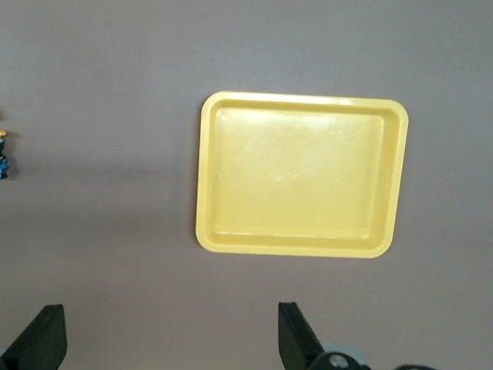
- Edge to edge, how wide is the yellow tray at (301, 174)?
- Around 13.1 in, I'd say.
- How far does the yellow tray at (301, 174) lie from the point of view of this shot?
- About 24.1 in.
